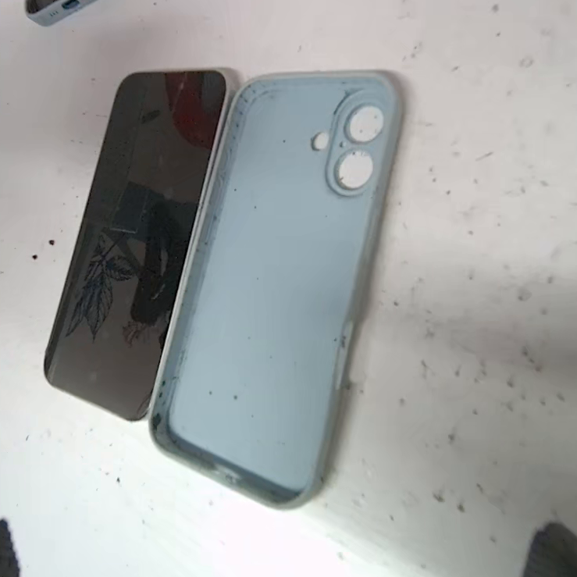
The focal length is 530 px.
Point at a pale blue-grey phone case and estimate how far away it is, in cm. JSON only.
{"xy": [283, 236], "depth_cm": 20.8}
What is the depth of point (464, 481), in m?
0.160
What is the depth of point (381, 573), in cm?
16.5
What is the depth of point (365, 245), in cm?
19.1
